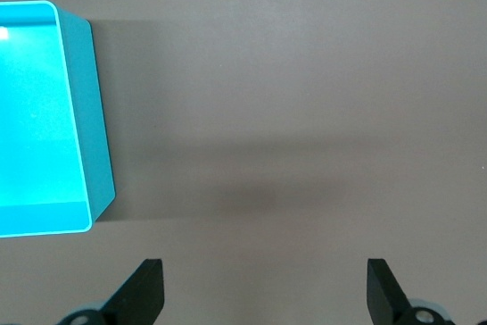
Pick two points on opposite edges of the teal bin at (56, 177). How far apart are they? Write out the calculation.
True size ≈ 32.4 cm
Edges: (57, 7), (57, 233)
Size in the image = 233 − 7 = 226 px
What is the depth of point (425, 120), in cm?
60.4
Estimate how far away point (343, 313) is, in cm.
67.7
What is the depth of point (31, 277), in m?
0.63
